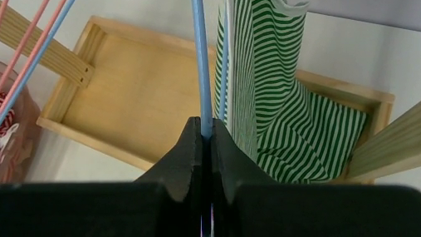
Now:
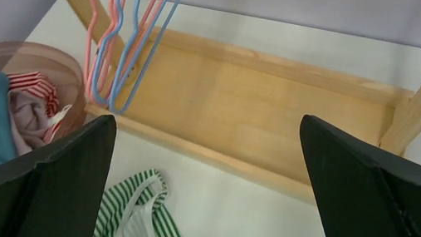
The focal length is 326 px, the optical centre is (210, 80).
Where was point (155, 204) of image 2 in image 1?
hidden
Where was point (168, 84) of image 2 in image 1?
[126, 85]
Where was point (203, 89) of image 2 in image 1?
[163, 91]
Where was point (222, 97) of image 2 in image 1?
[184, 100]
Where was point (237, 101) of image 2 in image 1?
[200, 104]
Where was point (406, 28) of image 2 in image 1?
[394, 11]
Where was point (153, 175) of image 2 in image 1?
hidden
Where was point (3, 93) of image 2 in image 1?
out of view
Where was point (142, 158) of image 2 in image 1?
[102, 171]
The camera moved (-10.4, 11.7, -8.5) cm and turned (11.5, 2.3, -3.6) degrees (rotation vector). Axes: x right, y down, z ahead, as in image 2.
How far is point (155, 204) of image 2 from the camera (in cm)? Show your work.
Same point in image 1: hidden, so can't triangulate
Estimated depth ≈ 56.5 cm
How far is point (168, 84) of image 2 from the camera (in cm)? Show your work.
Same point in image 1: (126, 85)
Lens distortion: small
Corrected for the turn = (126, 85) rotated by (-11.5, -2.3, 3.6) degrees = (108, 146)
Parallax in y = 146 - 84 = 62 px
Pixels from centre = 146 - 80 = 66 px
Depth = (focal length · move down - pixels from centre · move ahead) / parallax = (326 · 11.7 - 66 · (-8.5)) / 62 = (3814.2 - (-561)) / 62 = 4375.2 / 62 = 70.6 cm
